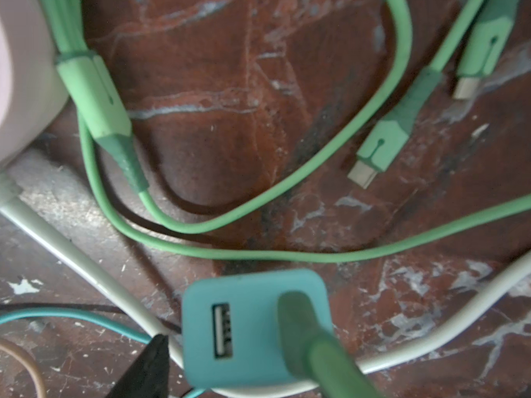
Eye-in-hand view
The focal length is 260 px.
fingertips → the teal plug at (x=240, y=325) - 0.03 m
